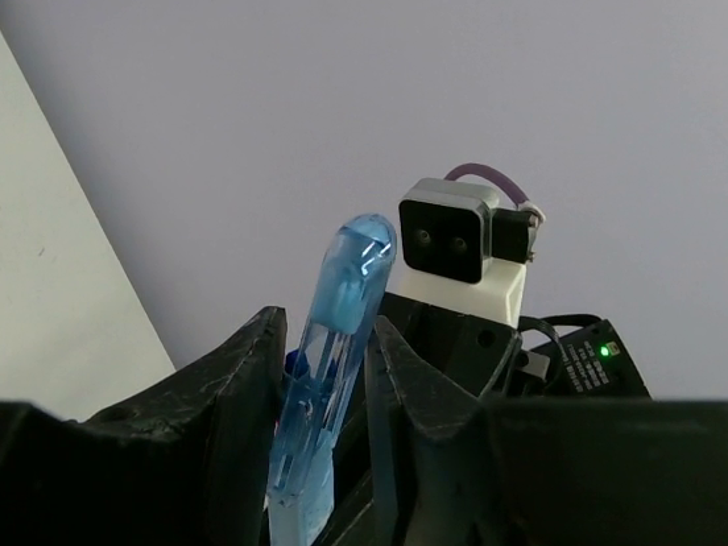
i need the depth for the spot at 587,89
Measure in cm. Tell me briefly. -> About 62.3 cm from the camera.
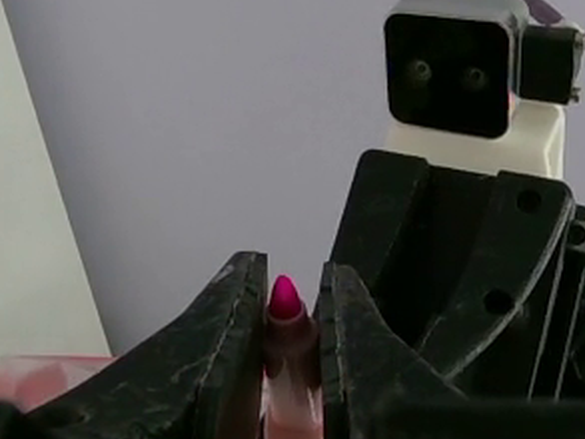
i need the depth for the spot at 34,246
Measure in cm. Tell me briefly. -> About 70.9 cm from the camera.
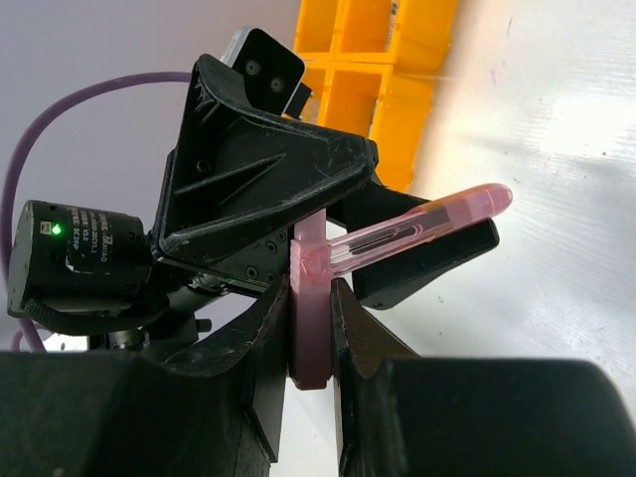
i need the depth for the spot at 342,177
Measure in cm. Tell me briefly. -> About 10.8 cm from the camera.
